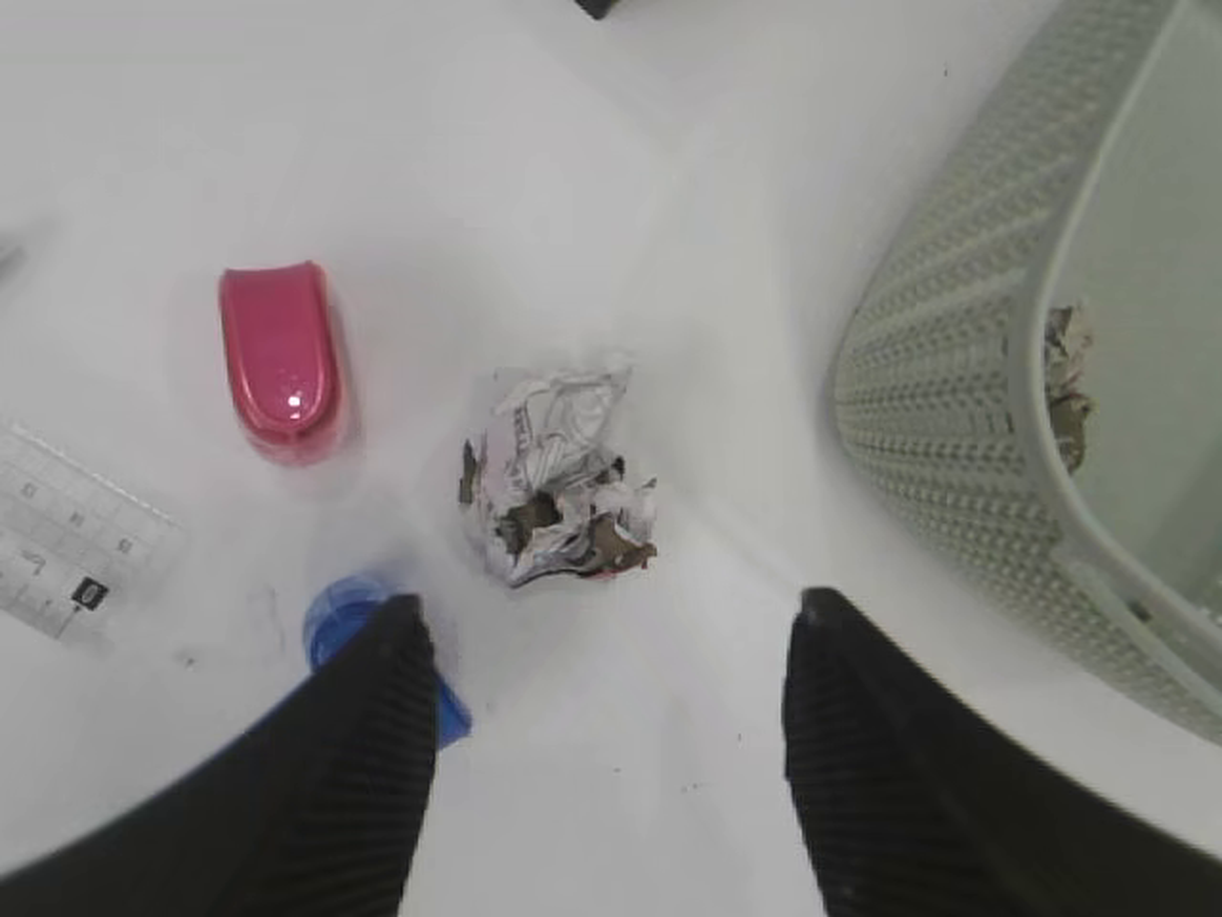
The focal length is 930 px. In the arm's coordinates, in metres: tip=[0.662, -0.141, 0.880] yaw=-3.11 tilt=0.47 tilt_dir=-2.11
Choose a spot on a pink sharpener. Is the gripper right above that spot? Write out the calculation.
Pink sharpener: pixel (283, 358)
Where the gripper would land: (505, 536)
Gap right in the image ≈ -0.041 m
Gap up in the image ≈ 0.035 m
Image right, in the arm's axes = (cos(yaw), sin(yaw)) = (cos(-3.11), sin(-3.11)) = (-1.000, -0.032)
Image up, in the arm's axes = (-sin(yaw), cos(yaw)) = (0.032, -1.000)
Move = gap right · image right + gap up · image up = -0.041 · (-1.000, -0.032) + 0.035 · (0.032, -1.000) = (0.042, -0.034) m
Target = tip + move = (0.662, -0.141) + (0.042, -0.034) = (0.704, -0.175) m
Length of the move = √(0.042² + (-0.034)²) = 0.054 m
Lined up (within 0.02 m)? 0.054 ≥ 0.02, so no
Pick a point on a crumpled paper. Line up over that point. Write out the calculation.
Crumpled paper: pixel (558, 476)
Where the gripper would land: (505, 536)
Gap right in the image ≈ 0.010 m
Gap up in the image ≈ 0.012 m
Image right, in the arm's axes = (cos(yaw), sin(yaw)) = (cos(-3.11), sin(-3.11)) = (-1.000, -0.032)
Image up, in the arm's axes = (-sin(yaw), cos(yaw)) = (0.032, -1.000)
Move = gap right · image right + gap up · image up = 0.010 · (-1.000, -0.032) + 0.012 · (0.032, -1.000) = (-0.010, -0.012) m
Target = tip + move = (0.662, -0.141) + (-0.010, -0.012) = (0.652, -0.153) m
Length of the move = √((-0.010)² + (-0.012)²) = 0.016 m
Lined up to begin with (within 0.02 m)? 0.016 < 0.02, so yes
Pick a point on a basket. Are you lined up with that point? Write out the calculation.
Basket: pixel (953, 346)
Where the gripper would land: (505, 536)
Gap right in the image ≈ 0.070 m
Gap up in the image ≈ 0.036 m
Image right, in the arm's axes = (cos(yaw), sin(yaw)) = (cos(-3.11), sin(-3.11)) = (-1.000, -0.032)
Image up, in the arm's axes = (-sin(yaw), cos(yaw)) = (0.032, -1.000)
Move = gap right · image right + gap up · image up = 0.070 · (-1.000, -0.032) + 0.036 · (0.032, -1.000) = (-0.069, -0.038) m
Target = tip + move = (0.662, -0.141) + (-0.069, -0.038) = (0.593, -0.179) m
Length of the move = √((-0.069)² + (-0.038)²) = 0.079 m
Lined up (within 0.02 m)? 0.079 ≥ 0.02, so no
